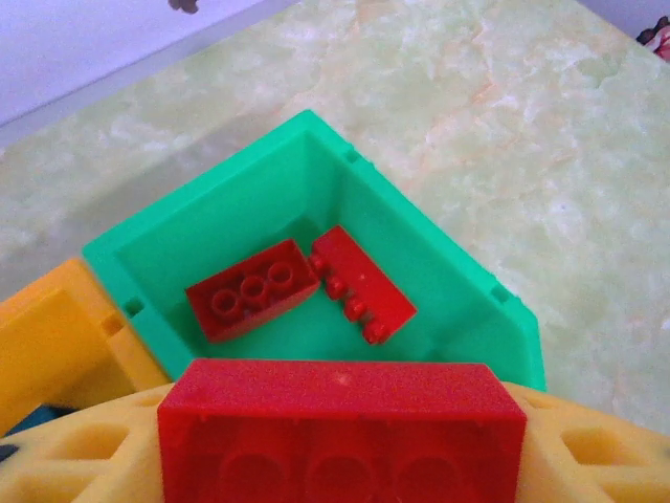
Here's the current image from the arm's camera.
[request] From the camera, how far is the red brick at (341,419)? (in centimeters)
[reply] Somewhere near 6.4 cm.
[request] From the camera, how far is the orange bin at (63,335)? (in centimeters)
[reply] Somewhere near 17.4 cm.
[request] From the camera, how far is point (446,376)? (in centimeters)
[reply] Somewhere near 7.6 cm.
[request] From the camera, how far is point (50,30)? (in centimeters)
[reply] Somewhere near 27.3 cm.
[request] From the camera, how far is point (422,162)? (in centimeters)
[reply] Somewhere near 28.8 cm.
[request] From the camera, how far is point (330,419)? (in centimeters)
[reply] Somewhere near 6.4 cm.
